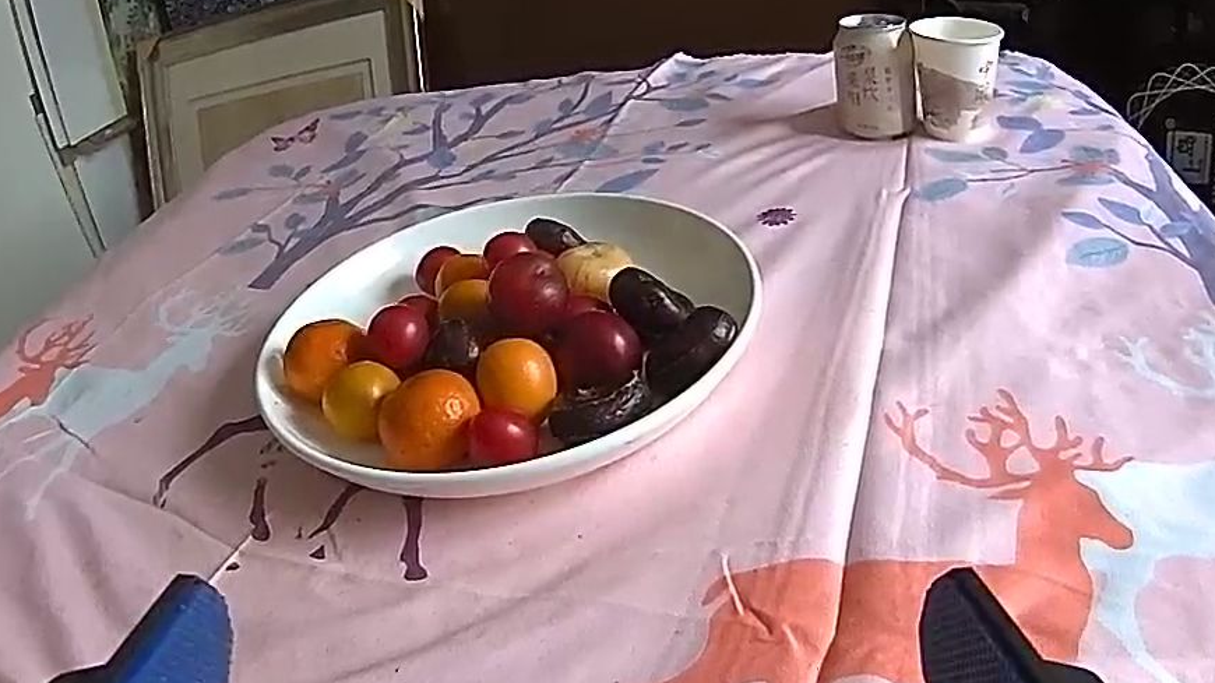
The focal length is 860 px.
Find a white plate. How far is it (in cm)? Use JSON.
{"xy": [701, 260], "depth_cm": 46.0}
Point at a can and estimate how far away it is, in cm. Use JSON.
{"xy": [872, 57], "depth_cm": 60.1}
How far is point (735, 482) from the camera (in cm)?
34.5
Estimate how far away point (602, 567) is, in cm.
31.8
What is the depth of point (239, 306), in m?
0.564
